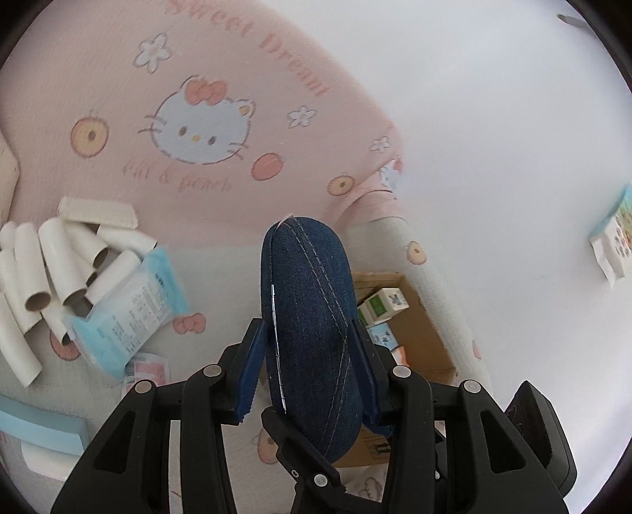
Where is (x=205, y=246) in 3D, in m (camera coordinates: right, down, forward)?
(-0.204, -0.030, 0.437)

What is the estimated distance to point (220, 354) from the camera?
0.335m

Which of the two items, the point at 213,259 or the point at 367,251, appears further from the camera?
the point at 367,251

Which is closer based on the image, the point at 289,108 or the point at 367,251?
the point at 289,108

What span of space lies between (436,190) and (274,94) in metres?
0.504

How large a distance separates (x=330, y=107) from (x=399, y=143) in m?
0.276

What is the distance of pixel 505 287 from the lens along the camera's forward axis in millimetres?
475

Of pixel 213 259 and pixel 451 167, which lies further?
pixel 451 167

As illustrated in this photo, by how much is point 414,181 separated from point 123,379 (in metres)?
0.797

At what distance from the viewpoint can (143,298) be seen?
245 mm

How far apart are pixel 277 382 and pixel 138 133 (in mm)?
393

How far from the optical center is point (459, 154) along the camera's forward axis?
22.17 inches

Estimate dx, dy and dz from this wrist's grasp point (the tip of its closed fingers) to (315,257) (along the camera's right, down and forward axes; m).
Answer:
(0.003, -0.037, 0.009)

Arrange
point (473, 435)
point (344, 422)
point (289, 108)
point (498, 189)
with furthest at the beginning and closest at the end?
point (498, 189) → point (289, 108) → point (344, 422) → point (473, 435)

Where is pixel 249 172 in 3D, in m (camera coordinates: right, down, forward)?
(-0.125, -0.179, 0.456)

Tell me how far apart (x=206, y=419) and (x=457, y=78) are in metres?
0.977

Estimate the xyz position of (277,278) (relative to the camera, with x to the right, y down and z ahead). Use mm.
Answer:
(-18, 9, 128)

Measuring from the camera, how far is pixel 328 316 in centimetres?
12.8

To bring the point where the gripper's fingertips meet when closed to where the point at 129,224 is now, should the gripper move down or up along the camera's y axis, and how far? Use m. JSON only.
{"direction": "up", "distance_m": 0.090}

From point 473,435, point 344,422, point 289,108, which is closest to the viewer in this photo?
point 473,435

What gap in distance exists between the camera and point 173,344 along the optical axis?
0.292 meters

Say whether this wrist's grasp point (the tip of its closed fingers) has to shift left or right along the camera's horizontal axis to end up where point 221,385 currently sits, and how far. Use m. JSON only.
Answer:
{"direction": "left", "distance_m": 0.030}

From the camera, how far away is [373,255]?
565 millimetres

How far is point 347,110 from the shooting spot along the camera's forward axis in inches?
18.11

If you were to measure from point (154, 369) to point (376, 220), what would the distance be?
541mm

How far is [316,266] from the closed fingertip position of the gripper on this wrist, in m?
0.033

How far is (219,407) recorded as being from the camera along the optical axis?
0.063 meters
